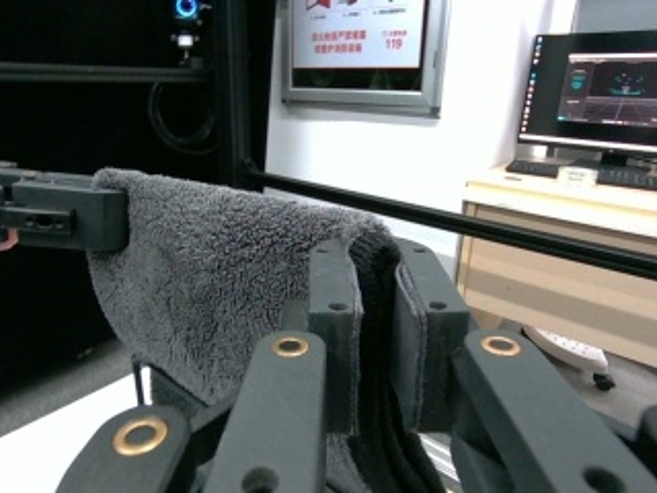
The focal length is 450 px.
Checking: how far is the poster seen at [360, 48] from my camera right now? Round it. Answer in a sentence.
It's 1.4 m away.

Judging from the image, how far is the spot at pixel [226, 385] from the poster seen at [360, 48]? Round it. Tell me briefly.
Around 1.4 m.

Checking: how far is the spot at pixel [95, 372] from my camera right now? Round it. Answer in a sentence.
The spot at pixel [95, 372] sits about 1.6 m away.

